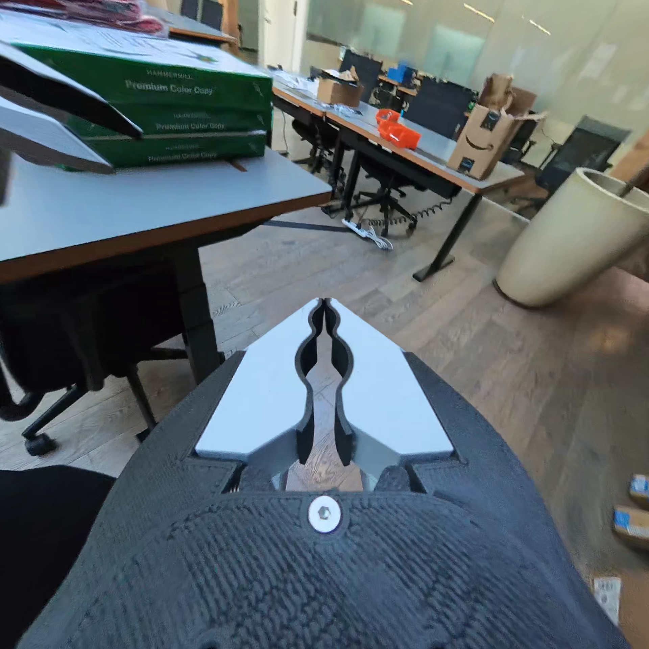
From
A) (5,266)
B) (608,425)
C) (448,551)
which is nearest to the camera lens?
(448,551)

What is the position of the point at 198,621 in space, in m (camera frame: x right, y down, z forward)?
(-0.018, 0.042, 0.038)

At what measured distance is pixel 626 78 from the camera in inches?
96.88

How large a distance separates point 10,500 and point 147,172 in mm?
573

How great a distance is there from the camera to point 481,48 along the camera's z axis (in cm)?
307.7

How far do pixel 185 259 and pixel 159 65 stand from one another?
338 millimetres

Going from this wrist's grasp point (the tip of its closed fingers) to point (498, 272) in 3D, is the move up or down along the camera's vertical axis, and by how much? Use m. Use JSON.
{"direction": "up", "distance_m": 0.399}

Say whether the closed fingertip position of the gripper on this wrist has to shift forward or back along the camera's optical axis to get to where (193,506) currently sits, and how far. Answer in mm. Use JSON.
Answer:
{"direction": "back", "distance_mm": 102}

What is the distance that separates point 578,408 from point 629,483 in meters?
0.374

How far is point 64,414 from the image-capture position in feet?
3.320

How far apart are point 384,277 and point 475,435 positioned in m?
2.013

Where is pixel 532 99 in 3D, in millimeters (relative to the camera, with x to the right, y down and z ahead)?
(1143, -1238, 1496)

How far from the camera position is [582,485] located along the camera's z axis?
4.105 feet

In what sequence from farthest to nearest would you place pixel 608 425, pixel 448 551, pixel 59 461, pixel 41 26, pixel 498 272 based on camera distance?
pixel 498 272 → pixel 608 425 → pixel 59 461 → pixel 41 26 → pixel 448 551

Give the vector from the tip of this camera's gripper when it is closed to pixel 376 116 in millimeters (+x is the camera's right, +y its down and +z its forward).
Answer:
(362, -1447, 1760)

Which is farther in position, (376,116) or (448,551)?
(376,116)

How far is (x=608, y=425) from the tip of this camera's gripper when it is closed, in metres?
2.166

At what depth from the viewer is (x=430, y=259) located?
90.93 inches

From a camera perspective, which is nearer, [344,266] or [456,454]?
[456,454]

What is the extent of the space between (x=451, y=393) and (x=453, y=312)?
2.015 meters

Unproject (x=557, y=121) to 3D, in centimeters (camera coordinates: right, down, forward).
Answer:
(248.3, -215.9, 290.1)

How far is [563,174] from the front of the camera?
121.33 inches

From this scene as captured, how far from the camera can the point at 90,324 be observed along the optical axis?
574 millimetres

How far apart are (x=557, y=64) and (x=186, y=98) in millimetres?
4021

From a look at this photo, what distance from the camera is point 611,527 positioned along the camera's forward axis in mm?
1153

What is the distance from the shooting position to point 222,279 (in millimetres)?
1651

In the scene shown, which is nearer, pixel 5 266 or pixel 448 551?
pixel 448 551
